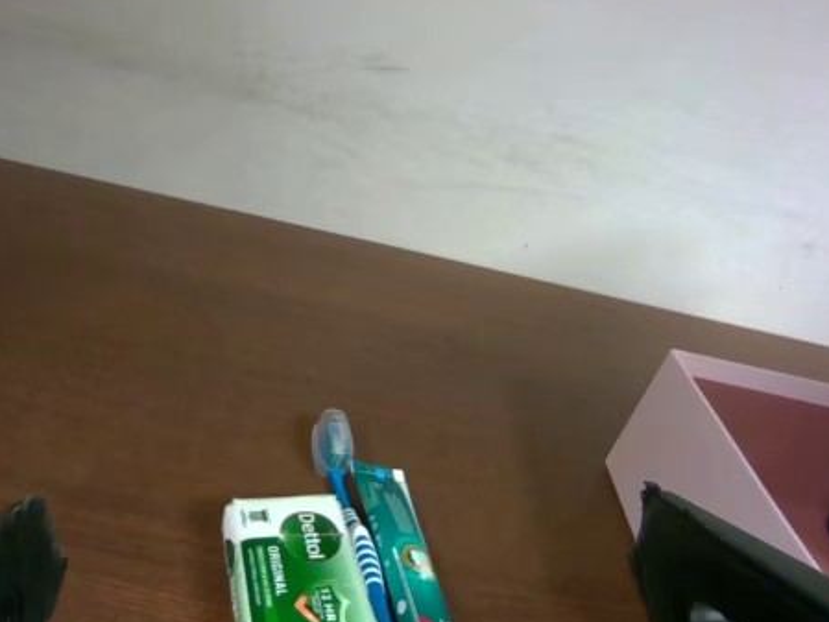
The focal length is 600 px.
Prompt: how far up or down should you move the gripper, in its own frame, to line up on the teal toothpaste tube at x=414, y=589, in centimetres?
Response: 15.2 centimetres down

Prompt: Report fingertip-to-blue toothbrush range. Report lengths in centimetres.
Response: 23.8 centimetres

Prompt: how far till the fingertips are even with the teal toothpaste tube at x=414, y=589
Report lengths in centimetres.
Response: 11.3 centimetres

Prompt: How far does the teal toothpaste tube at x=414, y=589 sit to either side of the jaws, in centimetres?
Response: 2.8 centimetres to the right

